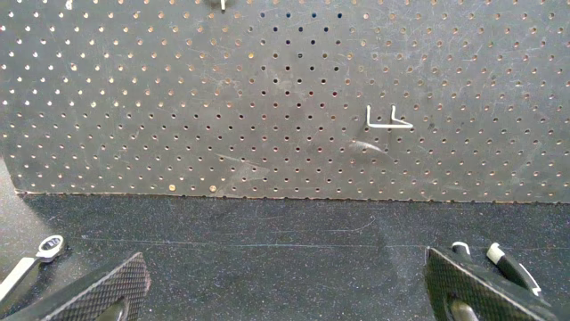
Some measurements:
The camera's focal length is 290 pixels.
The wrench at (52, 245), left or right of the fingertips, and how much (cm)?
The left/right gap between the gripper fingers and the wrench at (52, 245) measures 25 cm to the left.
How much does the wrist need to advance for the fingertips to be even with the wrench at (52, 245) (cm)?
Ignoring sideways offset, the wrench at (52, 245) is ahead of the fingertips along the gripper's pointing direction by 14 cm.
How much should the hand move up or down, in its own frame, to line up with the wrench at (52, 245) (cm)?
The up/down move of the end effector in its own frame that lines it up with the wrench at (52, 245) is 14 cm down.
